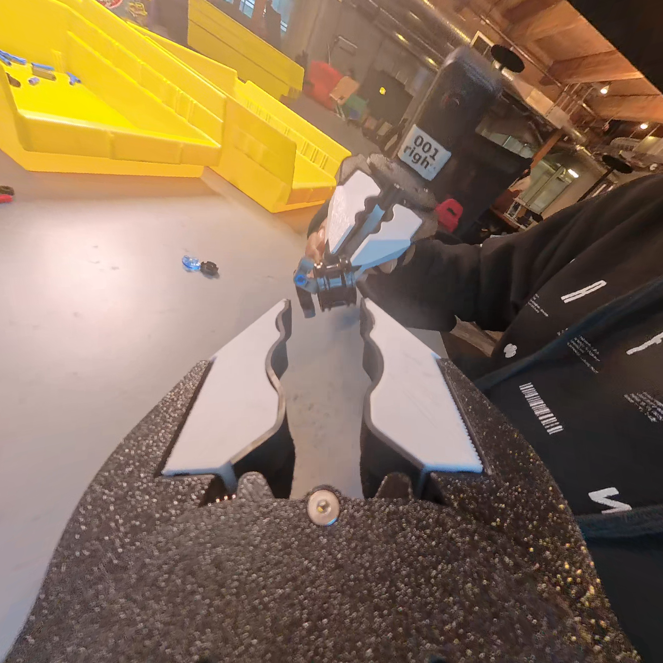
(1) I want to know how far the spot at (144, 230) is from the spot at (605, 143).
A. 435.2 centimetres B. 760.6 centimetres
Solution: B
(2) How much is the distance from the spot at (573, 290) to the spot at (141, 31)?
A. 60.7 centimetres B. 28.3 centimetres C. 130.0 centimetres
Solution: A
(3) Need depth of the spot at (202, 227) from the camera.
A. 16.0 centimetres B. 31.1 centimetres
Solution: B
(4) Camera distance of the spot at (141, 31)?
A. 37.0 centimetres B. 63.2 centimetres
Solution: A
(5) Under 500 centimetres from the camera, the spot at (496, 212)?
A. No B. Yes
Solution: B
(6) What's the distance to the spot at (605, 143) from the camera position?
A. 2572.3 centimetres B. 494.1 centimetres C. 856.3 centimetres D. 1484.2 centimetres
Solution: B
